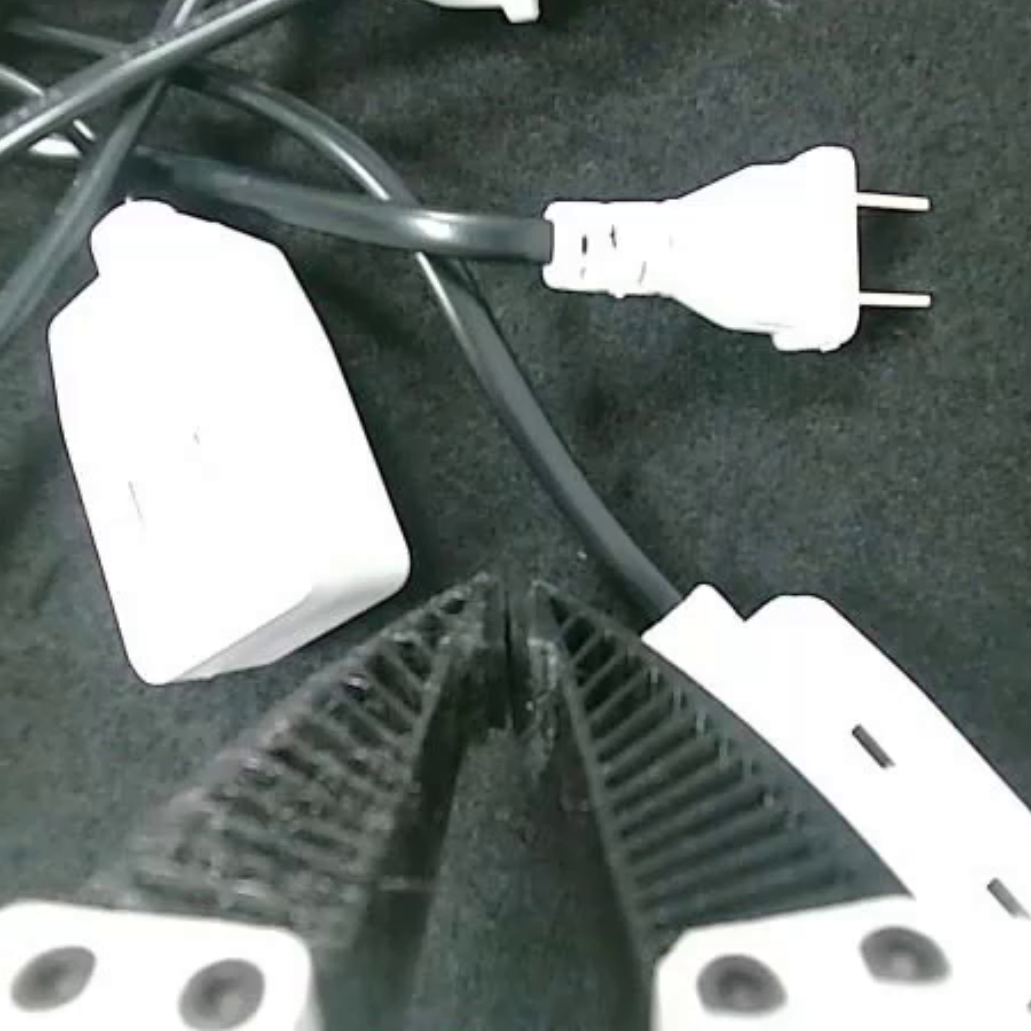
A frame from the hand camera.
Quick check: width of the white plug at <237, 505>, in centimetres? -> About 3.1 centimetres.
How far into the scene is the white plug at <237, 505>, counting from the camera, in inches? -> About 4.3 inches.
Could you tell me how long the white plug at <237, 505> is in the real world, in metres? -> About 0.055 metres.
